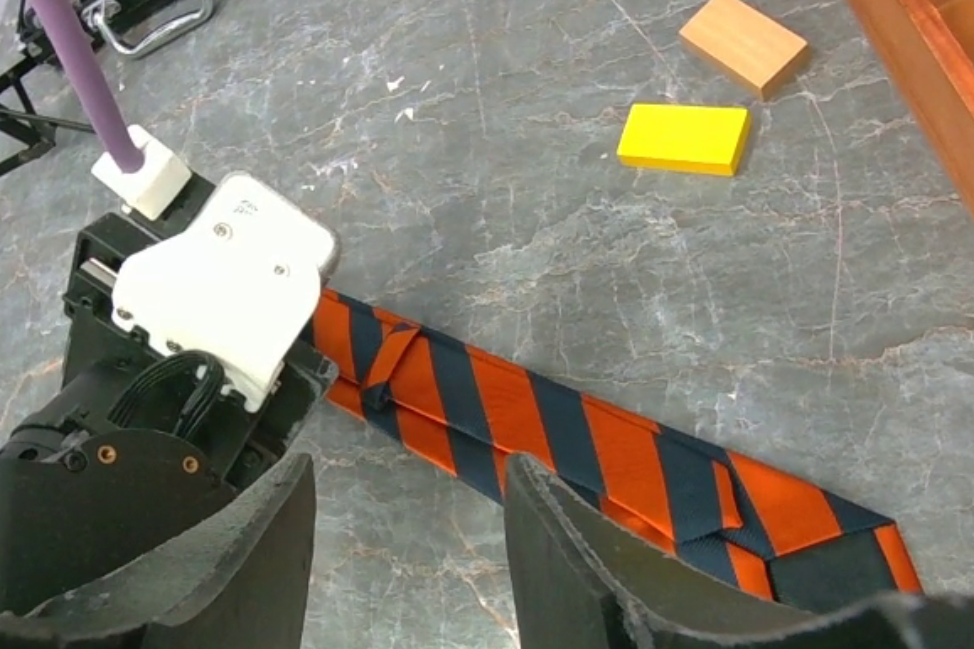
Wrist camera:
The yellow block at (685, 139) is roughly 27 millimeters across.
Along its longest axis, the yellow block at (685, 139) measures 50 millimeters.
